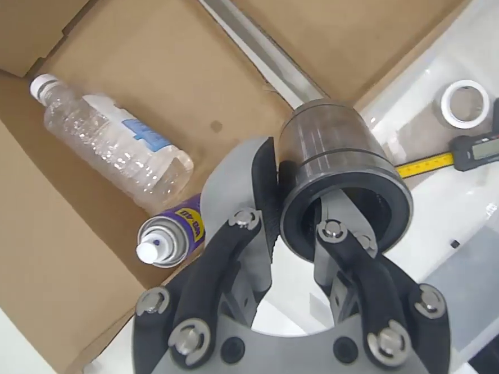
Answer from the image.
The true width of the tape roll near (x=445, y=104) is 0.051 metres.
